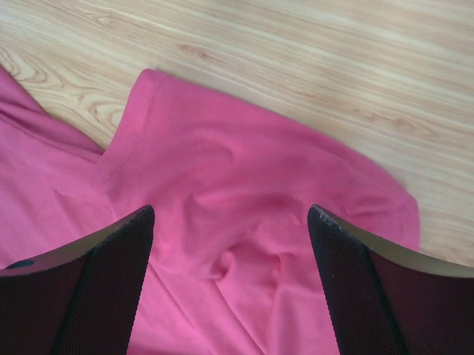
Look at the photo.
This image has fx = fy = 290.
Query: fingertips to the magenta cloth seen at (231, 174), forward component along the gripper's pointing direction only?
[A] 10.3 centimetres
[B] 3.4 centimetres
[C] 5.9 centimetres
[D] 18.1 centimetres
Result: C
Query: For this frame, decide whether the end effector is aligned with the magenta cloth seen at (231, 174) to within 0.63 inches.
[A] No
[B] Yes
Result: A
